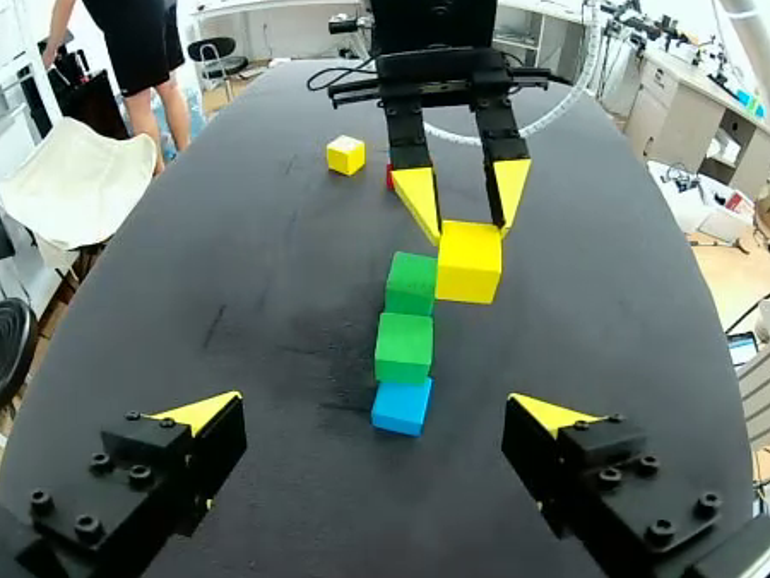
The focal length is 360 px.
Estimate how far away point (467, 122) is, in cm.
47.7
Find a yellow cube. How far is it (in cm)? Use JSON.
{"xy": [467, 267], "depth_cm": 16.5}
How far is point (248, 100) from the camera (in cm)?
54.3
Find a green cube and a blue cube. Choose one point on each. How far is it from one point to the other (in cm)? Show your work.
Green cube: pixel (402, 346), depth ≈ 19.4 cm
Blue cube: pixel (399, 409), depth ≈ 19.7 cm
Difference across the image ≈ 3.9 cm
Depth difference = 19.7 - 19.4 = 0.3 cm
Distance = sqrt(difference across the image^2 + depth difference^2) = sqrt(3.9^2 + 0.3^2) = 3.9 cm
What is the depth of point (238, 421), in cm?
9.7
